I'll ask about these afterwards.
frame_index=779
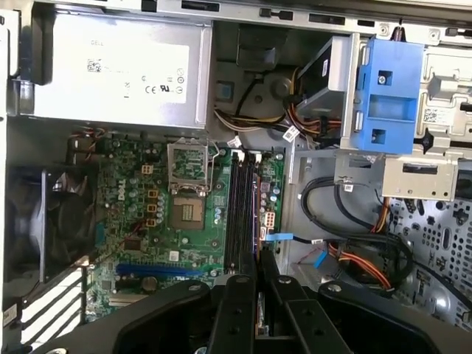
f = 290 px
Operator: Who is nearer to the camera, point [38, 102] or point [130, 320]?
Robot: Point [130, 320].
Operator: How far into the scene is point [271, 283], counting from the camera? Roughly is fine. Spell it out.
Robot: Eleven centimetres.
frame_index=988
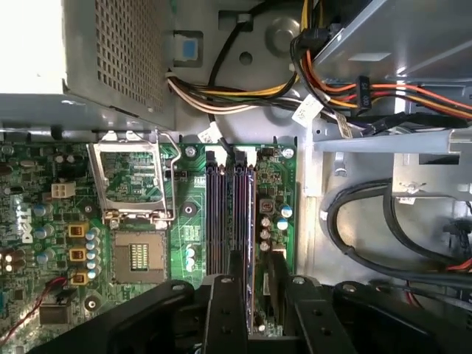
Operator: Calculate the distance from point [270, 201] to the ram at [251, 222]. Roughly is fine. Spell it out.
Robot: Two centimetres.
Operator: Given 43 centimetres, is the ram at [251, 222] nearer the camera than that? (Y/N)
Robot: Y.
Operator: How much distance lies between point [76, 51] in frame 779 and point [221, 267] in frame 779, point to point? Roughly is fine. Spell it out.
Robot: Twenty-eight centimetres.
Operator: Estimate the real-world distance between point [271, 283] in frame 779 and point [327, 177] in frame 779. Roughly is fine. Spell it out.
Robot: Twenty-nine centimetres.
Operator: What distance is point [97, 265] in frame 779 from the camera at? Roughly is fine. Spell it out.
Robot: Thirty-seven centimetres.
